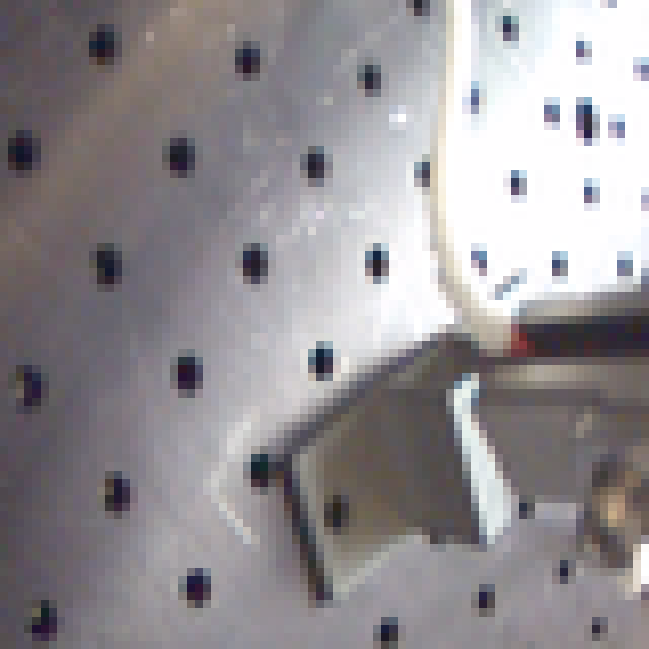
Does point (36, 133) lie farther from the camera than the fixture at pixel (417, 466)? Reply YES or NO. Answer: NO
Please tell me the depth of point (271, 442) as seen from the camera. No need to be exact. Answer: 19 cm
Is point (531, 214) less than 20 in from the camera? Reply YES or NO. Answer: YES
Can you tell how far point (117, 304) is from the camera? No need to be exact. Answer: 17 cm
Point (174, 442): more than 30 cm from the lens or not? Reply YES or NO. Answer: NO
